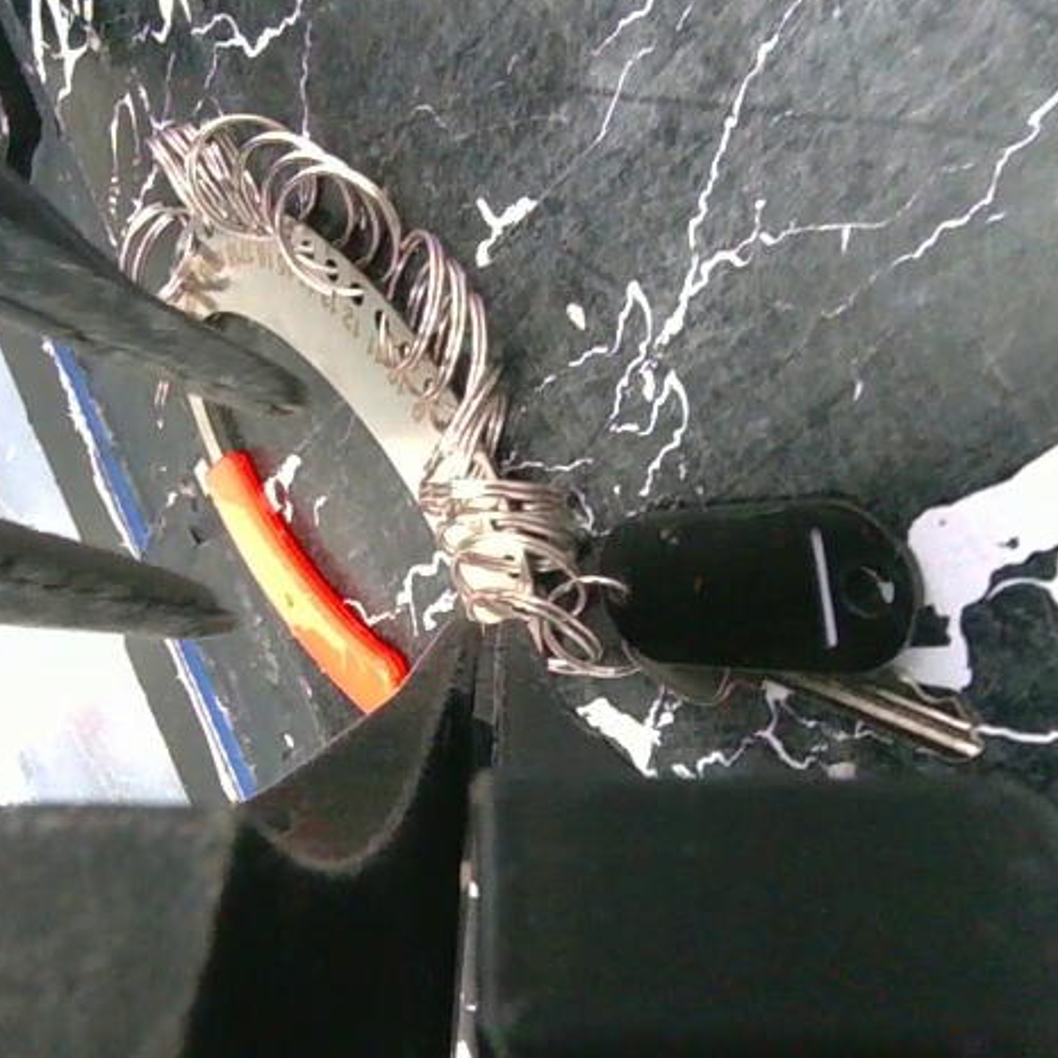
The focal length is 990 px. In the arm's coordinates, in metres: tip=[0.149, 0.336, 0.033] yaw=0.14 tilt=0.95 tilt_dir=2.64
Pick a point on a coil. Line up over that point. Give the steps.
Coil: at (258, 183)
Going straight down, the gripper lands at: (565, 603)
Gap right in the picture ≈ -0.080 m
Gap up in the picture ≈ 0.063 m
Picture right, in the arm's axes = (cos(yaw), sin(yaw)) = (cos(0.14), sin(0.14)) = (0.990, 0.140)
Picture up, in the arm's axes = (-sin(yaw), cos(yaw)) = (-0.140, 0.990)
Move = gap right · picture right + gap up · picture up = -0.080 · (0.990, 0.140) + 0.063 · (-0.140, 0.990) = (-0.088, 0.051) m
Goal = tip + move = (0.149, 0.336) + (-0.088, 0.051) = (0.061, 0.387) m
Length of the move = √((-0.088)² + 0.051²) = 0.102 m
Lined up before moving (within 0.02 m)? 0.102 ≥ 0.02, so no
